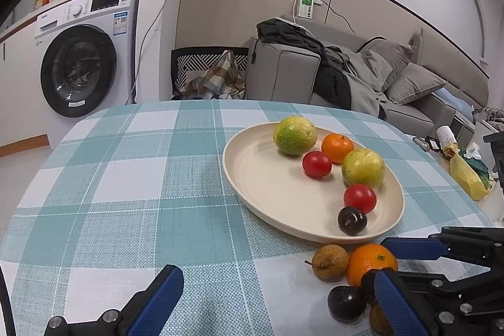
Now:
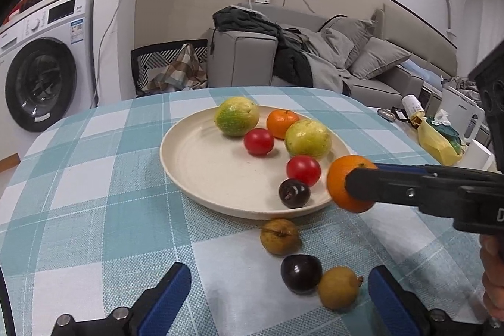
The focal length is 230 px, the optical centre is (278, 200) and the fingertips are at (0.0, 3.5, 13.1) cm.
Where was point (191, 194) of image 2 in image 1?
[255, 208]
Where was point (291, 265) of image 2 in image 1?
[340, 295]
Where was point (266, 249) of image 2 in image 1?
[316, 274]
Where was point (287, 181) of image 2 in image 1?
[347, 208]
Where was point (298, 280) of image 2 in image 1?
[345, 310]
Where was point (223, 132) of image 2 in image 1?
[280, 150]
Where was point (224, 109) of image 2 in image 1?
[285, 127]
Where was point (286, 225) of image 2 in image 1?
[336, 253]
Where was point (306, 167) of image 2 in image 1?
[364, 196]
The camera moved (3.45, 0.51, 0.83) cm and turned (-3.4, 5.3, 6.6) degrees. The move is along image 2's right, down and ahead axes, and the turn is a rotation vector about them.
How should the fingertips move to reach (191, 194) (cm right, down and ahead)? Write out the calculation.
In image 1: (255, 208)
Lens distortion: too large to triangulate
Estimated depth ≈ 15.7 cm
Right of the camera ≈ -6.2 cm
Down from the camera ≈ -0.4 cm
Offset = (right, down, depth) − fingertips = (-6.2, -0.4, 15.7) − (0.0, 3.5, 13.1) = (-6.2, -3.9, 2.6) cm
Is that point where the fingertips would close? no
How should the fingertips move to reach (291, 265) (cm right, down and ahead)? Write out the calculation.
In image 1: (340, 295)
Lens distortion: too large to triangulate
Estimated depth ≈ 13.6 cm
Right of the camera = (x − centre x) × depth ÷ focal length = (291 − 278) × 13.6 ÷ 230 = 0.8 cm
Down from the camera = (y − centre y) × depth ÷ focal length = (265 − 200) × 13.6 ÷ 230 = 3.8 cm
Offset = (right, down, depth) − fingertips = (0.8, 3.8, 13.6) − (0.0, 3.5, 13.1) = (0.8, 0.3, 0.5) cm
Is that point where the fingertips would close? yes
